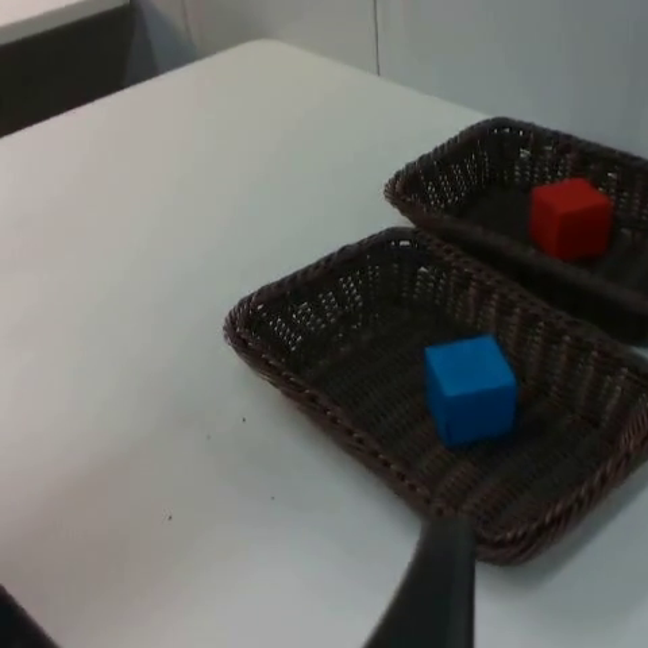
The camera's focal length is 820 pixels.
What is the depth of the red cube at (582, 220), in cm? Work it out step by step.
Physical span ≈ 6.8 cm
Edges: (531, 220), (612, 220)
Apparent span = 612 − 531 = 81 px
Depth = focal length × physical span ÷ apparent span = 820 × 6.8 ÷ 81 = 68.8 cm
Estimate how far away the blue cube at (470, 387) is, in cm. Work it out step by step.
Physical span ≈ 7.0 cm
Edges: (460, 339), (482, 441)
Apparent span = √((482 − 460)² + (441 − 339)²) = 104 px
Depth = focal length × physical span ÷ apparent span = 820 × 7.0 ÷ 104 = 55.2 cm
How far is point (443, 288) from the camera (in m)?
0.654
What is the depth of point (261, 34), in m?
1.153
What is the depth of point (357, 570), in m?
0.500
